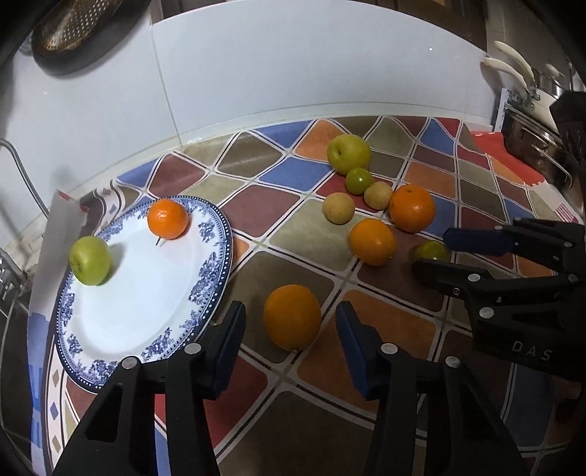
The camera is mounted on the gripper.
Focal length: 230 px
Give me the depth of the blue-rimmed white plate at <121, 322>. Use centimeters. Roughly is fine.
around 14 centimeters
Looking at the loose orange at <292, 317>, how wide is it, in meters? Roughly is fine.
around 0.03 meters
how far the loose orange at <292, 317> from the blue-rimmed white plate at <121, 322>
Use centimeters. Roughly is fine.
around 14 centimeters
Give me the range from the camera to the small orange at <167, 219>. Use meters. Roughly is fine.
around 0.18 meters
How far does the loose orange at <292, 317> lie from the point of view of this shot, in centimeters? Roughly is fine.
around 11 centimeters
